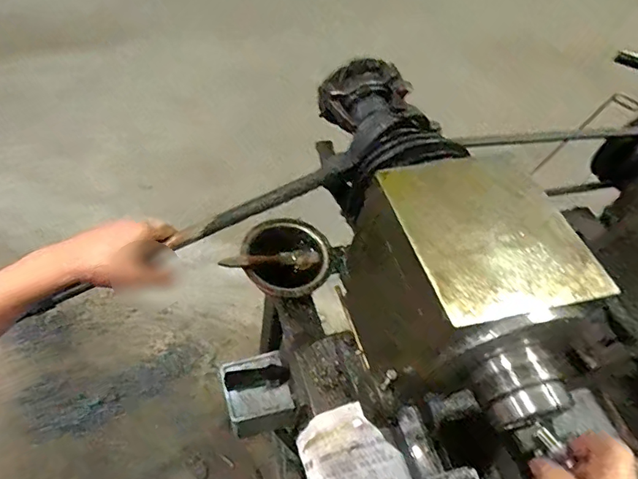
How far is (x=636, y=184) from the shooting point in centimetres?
65.6

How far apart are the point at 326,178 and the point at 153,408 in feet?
3.166

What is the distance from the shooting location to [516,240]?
441 mm

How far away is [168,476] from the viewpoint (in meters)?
1.178

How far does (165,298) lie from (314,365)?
2.997 feet

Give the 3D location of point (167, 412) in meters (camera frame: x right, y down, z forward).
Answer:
(-0.411, 0.467, 1.236)

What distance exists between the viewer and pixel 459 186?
0.475 m

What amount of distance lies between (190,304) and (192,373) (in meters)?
0.230

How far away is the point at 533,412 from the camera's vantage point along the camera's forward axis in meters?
0.397

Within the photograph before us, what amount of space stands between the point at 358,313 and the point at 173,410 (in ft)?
2.909

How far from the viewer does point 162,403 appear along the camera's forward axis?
4.093 ft

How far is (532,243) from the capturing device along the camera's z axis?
17.41 inches

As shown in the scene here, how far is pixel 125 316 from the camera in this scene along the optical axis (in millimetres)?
1408

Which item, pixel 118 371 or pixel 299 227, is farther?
pixel 118 371

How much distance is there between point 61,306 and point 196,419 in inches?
21.19

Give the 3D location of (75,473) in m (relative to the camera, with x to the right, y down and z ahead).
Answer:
(-0.617, 0.590, 1.126)

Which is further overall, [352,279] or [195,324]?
[195,324]

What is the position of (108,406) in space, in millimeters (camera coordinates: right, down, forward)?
(-575, 457, 1233)

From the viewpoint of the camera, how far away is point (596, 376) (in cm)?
69.2

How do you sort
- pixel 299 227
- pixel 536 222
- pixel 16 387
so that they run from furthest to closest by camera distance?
pixel 16 387, pixel 299 227, pixel 536 222

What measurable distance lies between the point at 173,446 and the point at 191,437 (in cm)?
5.2

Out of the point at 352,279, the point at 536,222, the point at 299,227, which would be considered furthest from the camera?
the point at 299,227

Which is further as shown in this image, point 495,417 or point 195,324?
point 195,324
